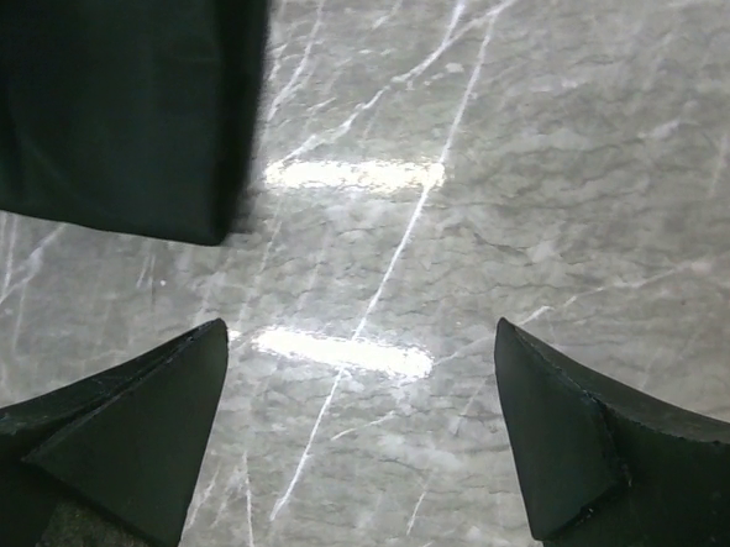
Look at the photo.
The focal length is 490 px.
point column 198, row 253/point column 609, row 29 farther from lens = point column 198, row 253
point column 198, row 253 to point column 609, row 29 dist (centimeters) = 26.5
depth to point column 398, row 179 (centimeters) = 26.8
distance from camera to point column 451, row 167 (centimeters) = 25.8
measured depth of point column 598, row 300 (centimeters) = 23.9
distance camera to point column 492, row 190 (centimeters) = 25.2
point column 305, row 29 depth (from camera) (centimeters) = 27.9
